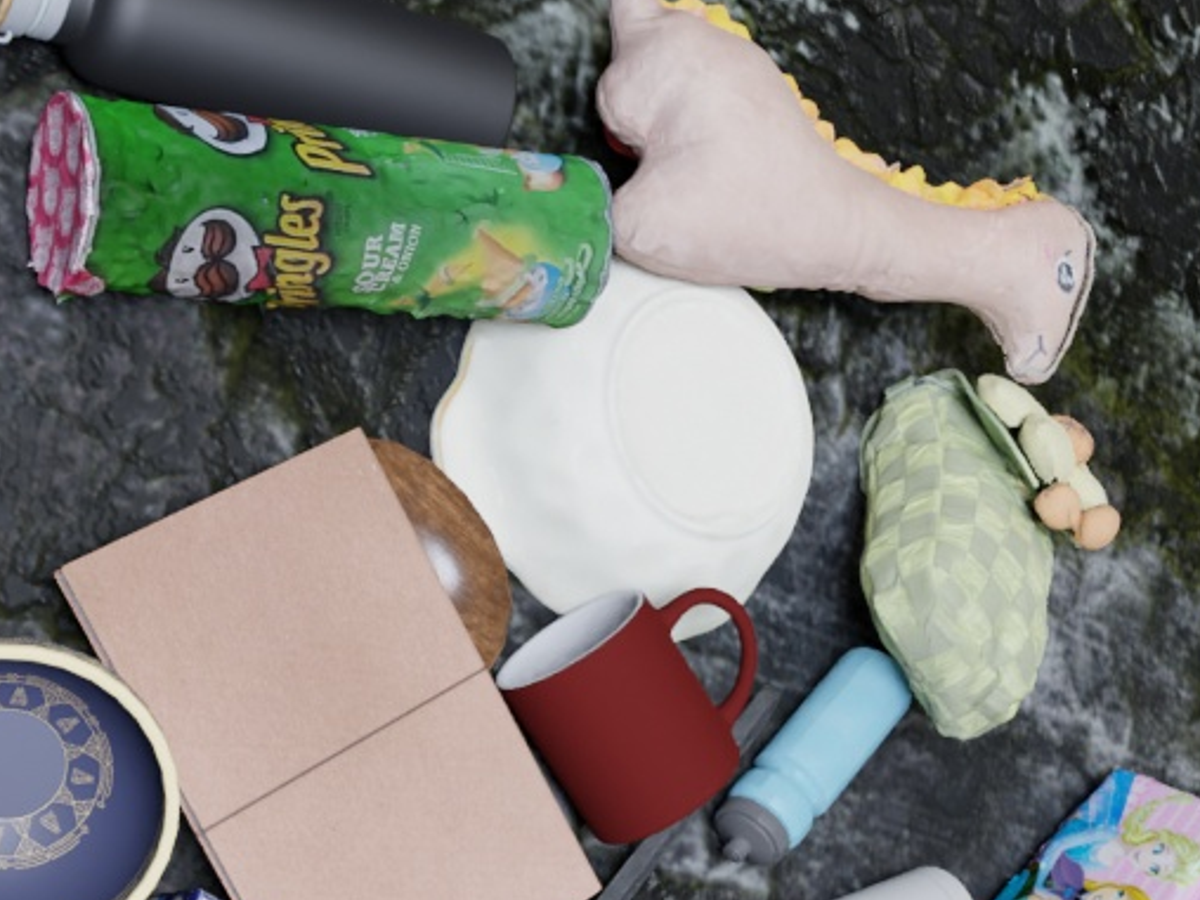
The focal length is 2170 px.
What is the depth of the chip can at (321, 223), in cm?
84.0
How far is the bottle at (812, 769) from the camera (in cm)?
100.3
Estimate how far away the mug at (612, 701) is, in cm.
91.7
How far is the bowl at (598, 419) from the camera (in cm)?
95.9
